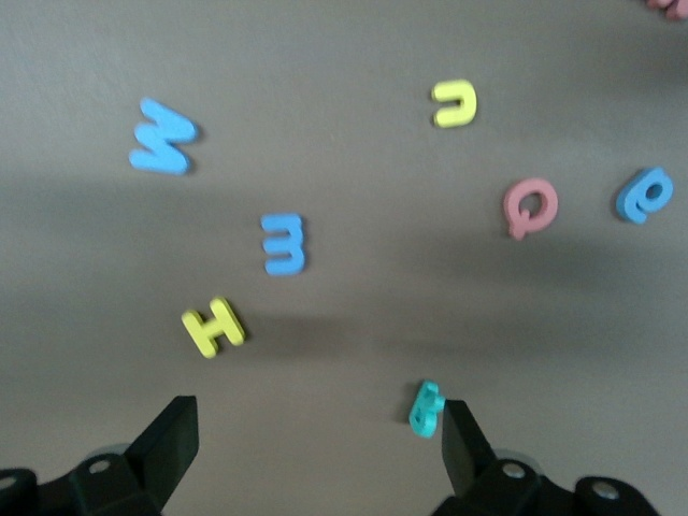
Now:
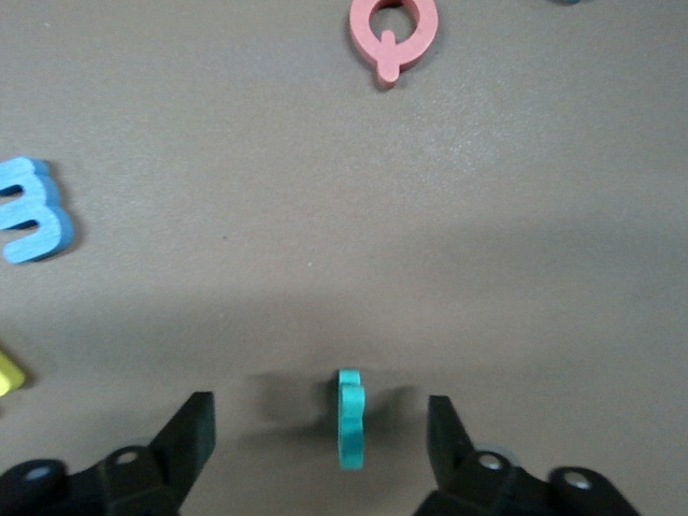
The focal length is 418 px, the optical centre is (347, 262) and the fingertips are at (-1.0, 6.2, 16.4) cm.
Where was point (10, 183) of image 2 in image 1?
[284, 228]
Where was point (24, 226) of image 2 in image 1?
[284, 255]
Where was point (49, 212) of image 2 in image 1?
[300, 251]
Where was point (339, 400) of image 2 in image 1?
[417, 396]
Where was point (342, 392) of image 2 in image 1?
[421, 393]
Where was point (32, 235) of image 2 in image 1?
[286, 263]
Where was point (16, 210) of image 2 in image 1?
[283, 245]
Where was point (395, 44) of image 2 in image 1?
[528, 219]
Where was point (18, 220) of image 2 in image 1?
[283, 252]
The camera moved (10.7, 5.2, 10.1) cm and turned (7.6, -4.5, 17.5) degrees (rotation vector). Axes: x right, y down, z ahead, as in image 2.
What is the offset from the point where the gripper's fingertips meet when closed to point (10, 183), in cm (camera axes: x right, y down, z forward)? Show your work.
Same point in image 1: (284, 228)
Lens distortion: small
Without the rotation = (284, 228) rotated by (-7.6, 4.5, -17.5) degrees = (318, 298)
Shift in x = 318 - 10 = 308 px
Pixels from centre = 318 - 347 = -29 px
Depth = (focal length × move right - pixels from centre × move ahead) / shift = (418 × 10.7 - (-29) × 10.1) / 308 = (4472.6 - (-292.9)) / 308 = 4765.5 / 308 = 15.5 cm
Right of the camera ≈ -12.7 cm
Down from the camera ≈ -3.0 cm
From the fingertips = (right, down, depth) - fingertips = (-12.7, -3.0, 15.5) - (-1.0, 6.2, 16.4) = (-11.7, -9.2, -0.9) cm
Would the fingertips close on that exact spot? no
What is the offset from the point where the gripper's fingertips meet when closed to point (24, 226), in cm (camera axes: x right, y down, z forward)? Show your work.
Same point in image 1: (284, 255)
Lens distortion: small
Without the rotation = (284, 255) rotated by (-7.6, 4.5, -17.5) degrees = (326, 324)
Shift in x = 326 - 24 = 302 px
Pixels from centre = 326 - 347 = -21 px
Depth = (focal length × move right - pixels from centre × move ahead) / shift = (418 × 10.7 - (-21) × 10.1) / 302 = (4472.6 - (-212.1)) / 302 = 4684.7 / 302 = 15.5 cm
Right of the camera = (x - centre x) × depth / focal length = (24 - 347) × 15.5 / 418 = -12.0 cm
Down from the camera = (y - centre y) × depth / focal length = (226 - 262) × 15.5 / 418 = -1.3 cm
From the fingertips = (right, down, depth) - fingertips = (-12.0, -1.3, 15.5) - (-1.0, 6.2, 16.4) = (-11.0, -7.5, -0.9) cm
Would the fingertips close on that exact spot? no
